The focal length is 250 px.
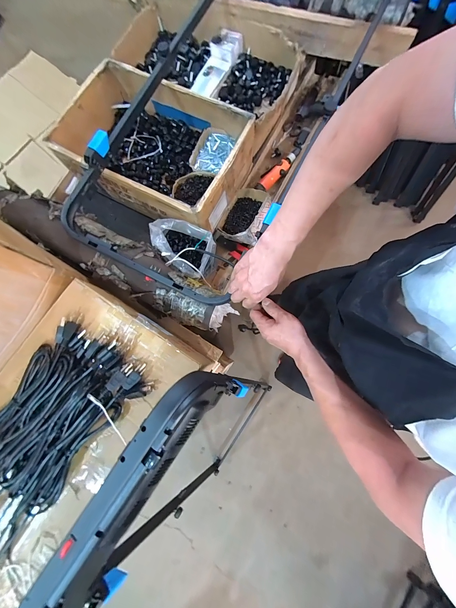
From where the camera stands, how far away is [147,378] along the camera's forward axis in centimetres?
50.1

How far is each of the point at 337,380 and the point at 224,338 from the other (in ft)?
3.242

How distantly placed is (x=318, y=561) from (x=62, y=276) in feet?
5.511

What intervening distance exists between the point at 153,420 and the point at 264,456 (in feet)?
3.778

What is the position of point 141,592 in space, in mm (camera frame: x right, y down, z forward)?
(-404, 1346, 1177)

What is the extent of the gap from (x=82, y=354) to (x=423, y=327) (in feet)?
1.861

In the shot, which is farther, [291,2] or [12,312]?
[291,2]

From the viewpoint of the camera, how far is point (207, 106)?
74.6cm

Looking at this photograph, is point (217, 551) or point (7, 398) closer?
point (7, 398)

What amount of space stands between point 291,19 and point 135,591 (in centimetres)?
235.6

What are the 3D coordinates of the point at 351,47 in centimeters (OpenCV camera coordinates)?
(40.3, -83.8, 82.4)

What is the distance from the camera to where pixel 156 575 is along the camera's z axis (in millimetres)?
1200

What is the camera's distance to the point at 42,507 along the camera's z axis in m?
0.460

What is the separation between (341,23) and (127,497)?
1.298 meters

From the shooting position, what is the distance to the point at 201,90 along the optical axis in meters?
0.898

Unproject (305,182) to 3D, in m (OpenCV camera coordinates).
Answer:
(0.114, -0.179, 0.372)

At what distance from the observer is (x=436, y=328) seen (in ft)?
0.911

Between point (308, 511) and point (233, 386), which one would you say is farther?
point (308, 511)

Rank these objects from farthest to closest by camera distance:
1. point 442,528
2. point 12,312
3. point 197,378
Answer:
point 12,312 > point 197,378 > point 442,528

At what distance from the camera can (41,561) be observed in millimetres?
450

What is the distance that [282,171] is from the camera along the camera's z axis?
85.7 cm

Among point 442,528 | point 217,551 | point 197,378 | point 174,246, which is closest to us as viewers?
point 442,528

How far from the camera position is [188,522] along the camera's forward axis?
4.077ft
